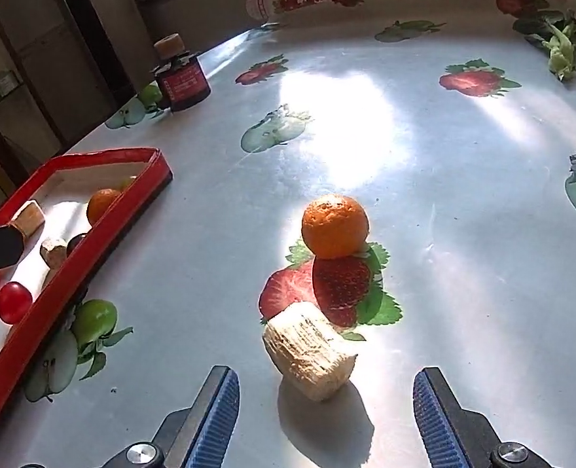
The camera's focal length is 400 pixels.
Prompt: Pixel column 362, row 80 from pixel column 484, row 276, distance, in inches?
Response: 10.3

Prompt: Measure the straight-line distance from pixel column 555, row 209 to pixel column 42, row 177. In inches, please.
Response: 19.5

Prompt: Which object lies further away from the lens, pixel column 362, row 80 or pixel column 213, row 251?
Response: pixel column 362, row 80

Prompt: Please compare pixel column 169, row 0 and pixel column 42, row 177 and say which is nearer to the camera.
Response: pixel column 42, row 177

